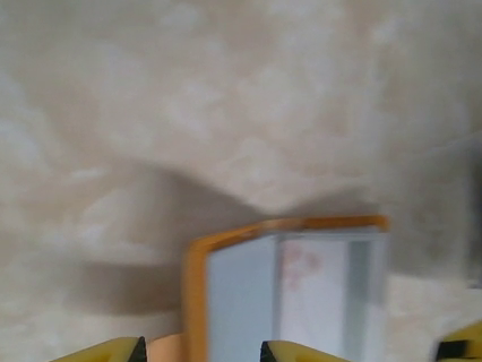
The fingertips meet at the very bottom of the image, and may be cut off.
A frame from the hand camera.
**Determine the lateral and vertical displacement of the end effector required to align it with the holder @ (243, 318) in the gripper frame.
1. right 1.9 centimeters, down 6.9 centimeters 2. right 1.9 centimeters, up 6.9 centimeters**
1

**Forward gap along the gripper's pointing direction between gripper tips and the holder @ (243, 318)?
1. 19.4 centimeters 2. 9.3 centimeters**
2

